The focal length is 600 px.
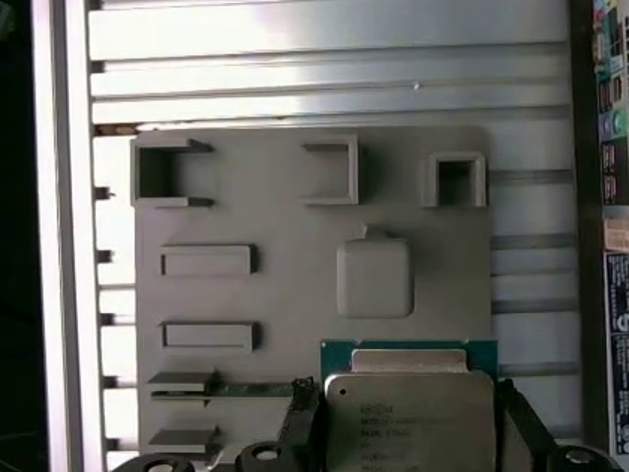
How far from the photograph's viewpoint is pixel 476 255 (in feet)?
1.165

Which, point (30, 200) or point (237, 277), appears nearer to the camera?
point (237, 277)

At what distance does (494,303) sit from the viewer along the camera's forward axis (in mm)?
360

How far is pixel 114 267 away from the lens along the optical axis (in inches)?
15.26

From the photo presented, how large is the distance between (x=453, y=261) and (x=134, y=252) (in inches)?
7.75

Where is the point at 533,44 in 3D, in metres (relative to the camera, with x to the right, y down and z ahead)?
(0.134, -0.118, 0.347)

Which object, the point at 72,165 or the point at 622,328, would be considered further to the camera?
the point at 72,165

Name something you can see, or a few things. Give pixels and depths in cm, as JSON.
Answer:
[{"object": "fixture plate", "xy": [268, 224], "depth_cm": 36.7}]

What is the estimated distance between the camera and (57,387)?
39.5 centimetres

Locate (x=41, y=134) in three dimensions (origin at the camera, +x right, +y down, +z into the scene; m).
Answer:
(-0.171, -0.065, 0.386)

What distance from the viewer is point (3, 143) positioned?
1252 mm

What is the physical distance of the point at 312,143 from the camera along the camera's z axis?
0.335 meters

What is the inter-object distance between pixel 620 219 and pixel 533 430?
0.726 ft

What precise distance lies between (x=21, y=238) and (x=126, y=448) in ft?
3.279

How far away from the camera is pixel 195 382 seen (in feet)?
1.168

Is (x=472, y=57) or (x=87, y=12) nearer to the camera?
(x=472, y=57)

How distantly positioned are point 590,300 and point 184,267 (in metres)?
0.241

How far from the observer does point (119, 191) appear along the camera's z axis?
38.5 cm
